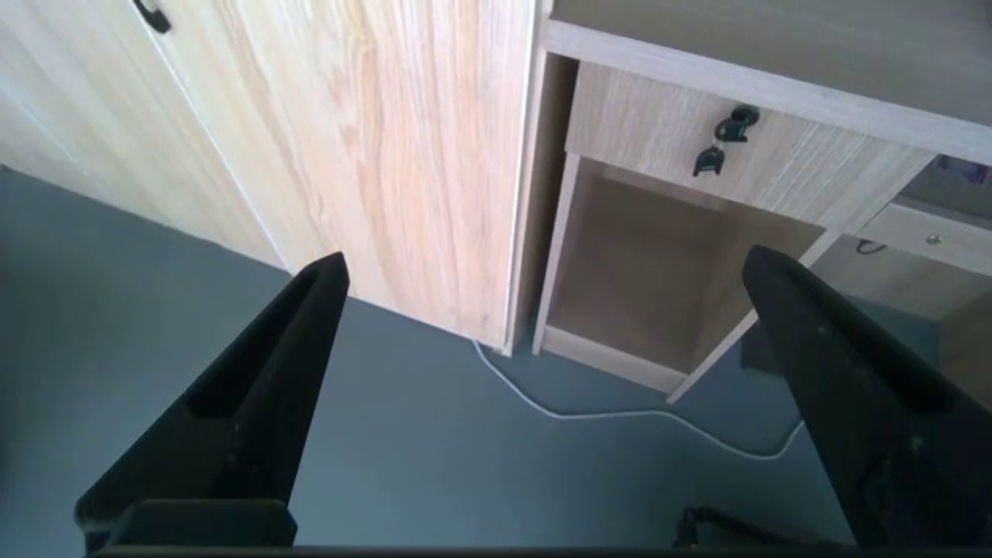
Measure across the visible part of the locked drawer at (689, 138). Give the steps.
Real size: about 27.7 cm
Edges: (573, 108), (895, 194)
Size in the image = sqrt((895 - 573)^2 + (194 - 108)^2) = 333 px
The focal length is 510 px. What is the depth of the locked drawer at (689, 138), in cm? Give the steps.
Distance from the camera = focal length * real size / size in the image = 510 * 27.7 / 333 = 42.4 cm
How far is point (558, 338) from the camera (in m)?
0.915
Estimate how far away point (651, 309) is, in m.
0.907
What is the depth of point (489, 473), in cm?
88.3
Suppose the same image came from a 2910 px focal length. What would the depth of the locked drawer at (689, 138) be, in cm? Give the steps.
Distance from the camera = focal length * real size / size in the image = 2910 * 27.7 / 333 = 242.1 cm
